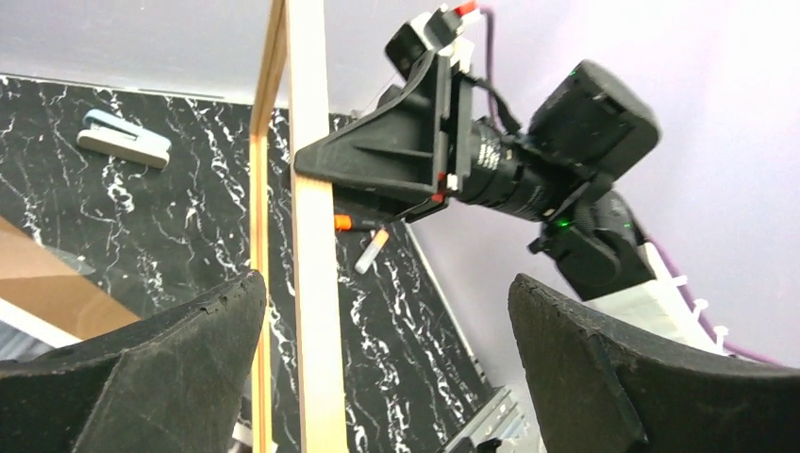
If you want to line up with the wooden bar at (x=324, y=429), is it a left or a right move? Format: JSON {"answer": "left"}
